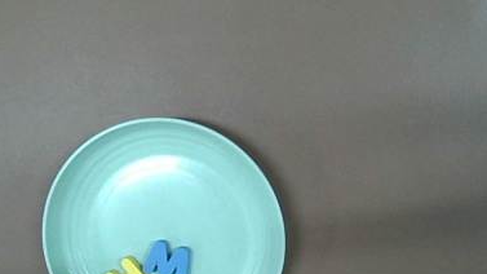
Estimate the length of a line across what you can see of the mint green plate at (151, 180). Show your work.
Real size ≈ 19.9 cm
Edge pixels: (43, 237), (284, 237)
Size in pixels = 284 - 43 = 241 px
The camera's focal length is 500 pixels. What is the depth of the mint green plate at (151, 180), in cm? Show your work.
Depth = focal length × real size / size in pixels = 500 × 19.9 / 241 = 41.3 cm
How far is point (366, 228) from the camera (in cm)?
41.4
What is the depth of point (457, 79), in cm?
38.7
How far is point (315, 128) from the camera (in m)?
0.403
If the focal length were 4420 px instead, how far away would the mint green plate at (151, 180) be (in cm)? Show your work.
Depth = focal length × real size / size in pixels = 4420 × 19.9 / 241 = 365.0 cm
